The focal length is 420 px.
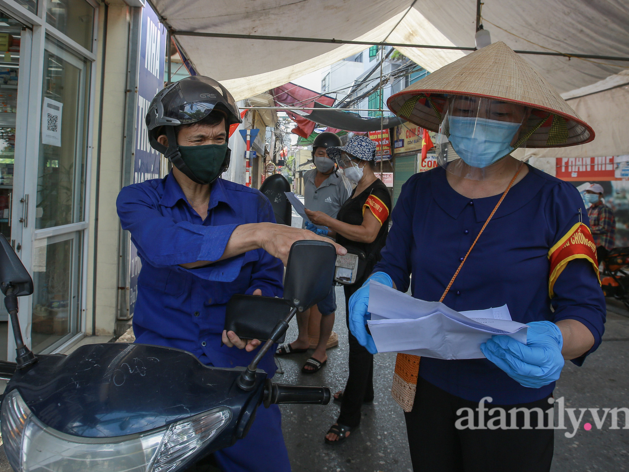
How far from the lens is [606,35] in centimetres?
370

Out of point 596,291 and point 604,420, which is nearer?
point 596,291

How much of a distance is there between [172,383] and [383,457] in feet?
6.52

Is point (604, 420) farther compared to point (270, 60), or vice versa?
point (270, 60)

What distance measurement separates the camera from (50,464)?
0.79 meters

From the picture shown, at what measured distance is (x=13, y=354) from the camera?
3063 mm

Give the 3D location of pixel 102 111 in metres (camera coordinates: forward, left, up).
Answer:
(4.00, 2.01, 1.19)

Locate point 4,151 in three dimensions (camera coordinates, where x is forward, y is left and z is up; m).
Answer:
(4.30, 3.17, 0.86)

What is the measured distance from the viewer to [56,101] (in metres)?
3.41

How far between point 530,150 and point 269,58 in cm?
357

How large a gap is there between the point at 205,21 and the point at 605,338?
208 inches

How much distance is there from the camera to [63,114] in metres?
3.54

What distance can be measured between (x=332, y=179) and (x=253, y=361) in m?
3.54

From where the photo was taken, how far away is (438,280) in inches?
54.6

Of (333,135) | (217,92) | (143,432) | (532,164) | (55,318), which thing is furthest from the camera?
(532,164)

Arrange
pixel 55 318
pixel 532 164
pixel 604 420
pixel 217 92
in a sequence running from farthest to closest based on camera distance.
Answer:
pixel 532 164 → pixel 55 318 → pixel 604 420 → pixel 217 92

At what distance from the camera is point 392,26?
520 centimetres

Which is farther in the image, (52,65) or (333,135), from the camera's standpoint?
(333,135)

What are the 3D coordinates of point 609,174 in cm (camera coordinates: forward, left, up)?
(950, -682, 142)

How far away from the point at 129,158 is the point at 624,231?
10308 mm

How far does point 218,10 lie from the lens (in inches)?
135

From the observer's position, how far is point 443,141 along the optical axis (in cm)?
148

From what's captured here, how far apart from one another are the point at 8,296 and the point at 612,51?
5107 mm
